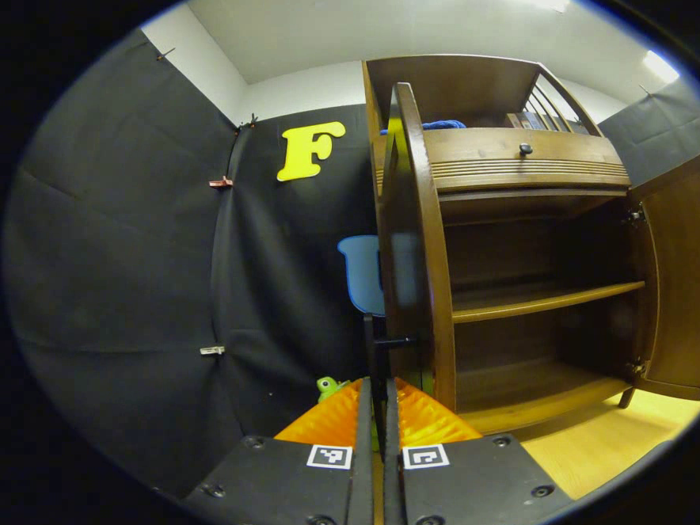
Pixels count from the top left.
Query: Tell me if the green toy near (328, 385) is nearer to the camera than 92 cm. Return a boolean.
Result: True
Query: closer one? the surface at (304, 279) / the dark handle near (396, 341)
Result: The dark handle near (396, 341)
Query: Which lies at a shorter distance from the camera: the surface at (208, 241) or the surface at (464, 258)?
Result: The surface at (464, 258)
Query: Please compare the surface at (184, 142) and the surface at (316, 93) and say which is nearer to the camera.
Result: The surface at (184, 142)
Query: How far into the scene is the surface at (369, 229), counting from the camera?
Result: 94.8 cm
Query: Would the surface at (218, 298) be more than 40 cm from the camera in this shot? Return a boolean.
Result: True
